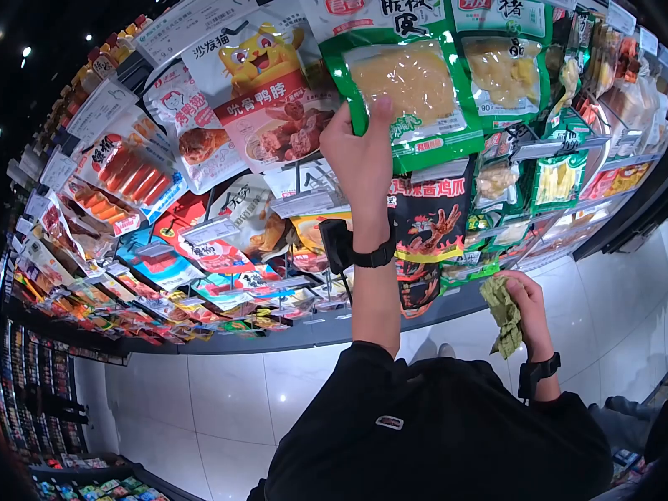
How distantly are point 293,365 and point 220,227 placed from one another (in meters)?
1.552

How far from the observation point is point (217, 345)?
1.741 m

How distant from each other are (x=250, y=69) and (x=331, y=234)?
0.240m

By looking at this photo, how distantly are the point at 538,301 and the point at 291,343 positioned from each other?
4.853 ft

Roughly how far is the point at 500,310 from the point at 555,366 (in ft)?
0.563

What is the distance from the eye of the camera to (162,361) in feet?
6.404

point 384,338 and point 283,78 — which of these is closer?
point 283,78

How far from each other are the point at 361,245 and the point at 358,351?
17.3cm

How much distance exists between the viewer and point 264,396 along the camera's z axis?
5.264ft

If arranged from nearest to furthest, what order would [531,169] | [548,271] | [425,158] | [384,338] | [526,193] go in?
[425,158], [384,338], [531,169], [526,193], [548,271]

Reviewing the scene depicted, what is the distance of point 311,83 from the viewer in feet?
0.986

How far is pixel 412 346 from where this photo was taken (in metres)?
1.515

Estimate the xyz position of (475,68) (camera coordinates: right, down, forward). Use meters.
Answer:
(0.193, -0.245, 0.242)

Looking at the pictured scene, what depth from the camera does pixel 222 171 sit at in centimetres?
41.9

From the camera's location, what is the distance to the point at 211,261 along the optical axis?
2.048 ft

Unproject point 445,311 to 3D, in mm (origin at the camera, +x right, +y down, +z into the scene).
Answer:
(664, 367, 1400)

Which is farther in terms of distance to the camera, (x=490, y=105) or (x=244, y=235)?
(x=244, y=235)

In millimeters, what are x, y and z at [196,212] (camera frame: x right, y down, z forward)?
(-291, -78, 483)

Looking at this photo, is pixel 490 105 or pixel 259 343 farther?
pixel 259 343

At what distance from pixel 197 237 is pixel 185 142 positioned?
0.163 m

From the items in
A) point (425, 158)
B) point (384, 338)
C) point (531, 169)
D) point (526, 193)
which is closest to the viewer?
point (425, 158)

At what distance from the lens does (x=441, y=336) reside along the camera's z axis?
1.480 m

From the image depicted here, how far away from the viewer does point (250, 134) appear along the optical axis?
1.079ft
